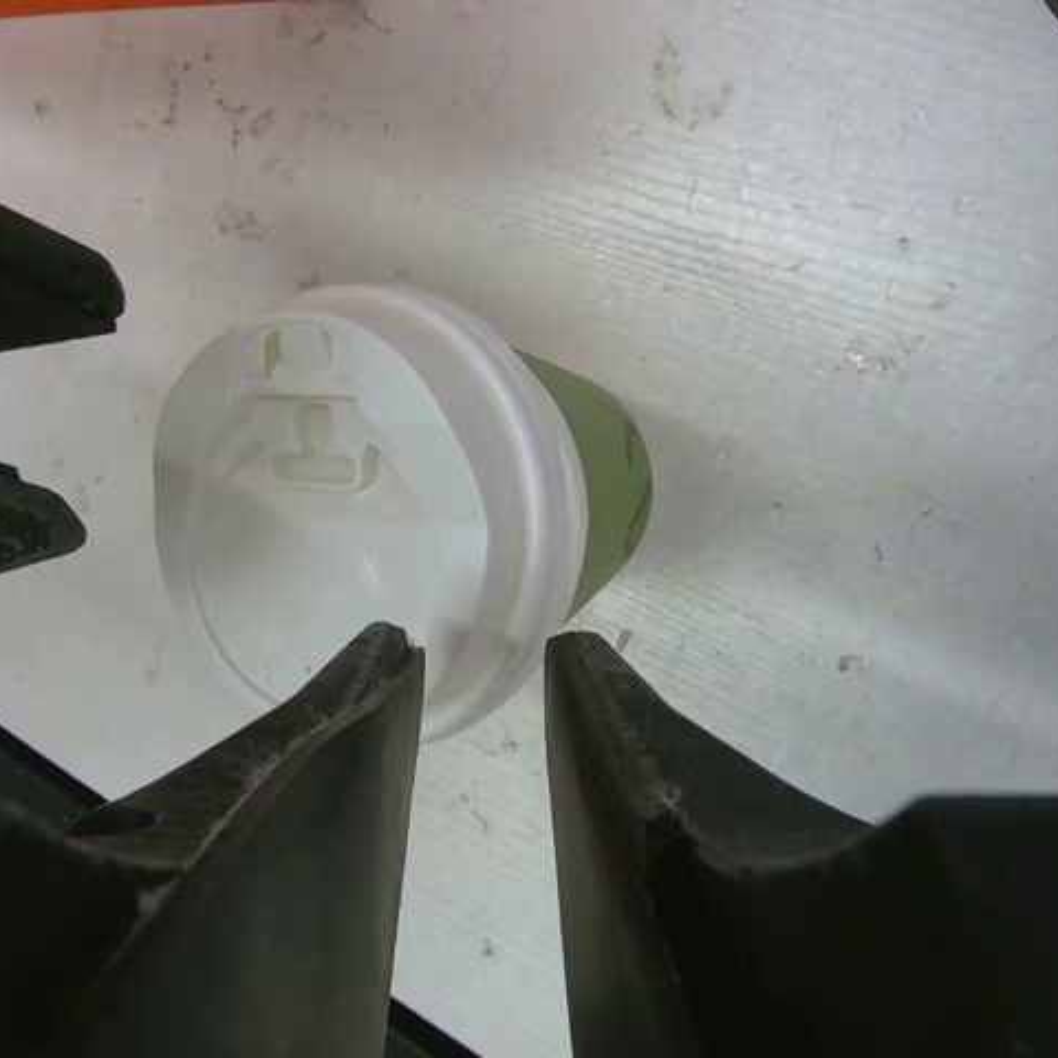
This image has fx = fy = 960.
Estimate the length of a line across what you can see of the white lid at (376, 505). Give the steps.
Actual span ≈ 8.4 cm
Endpoints: (158, 466), (583, 543)
Span in the image = √((583 - 158)² + (543 - 466)²) = 432 px
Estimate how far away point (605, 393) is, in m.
0.269
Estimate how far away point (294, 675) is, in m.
0.182
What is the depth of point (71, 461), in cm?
36.2
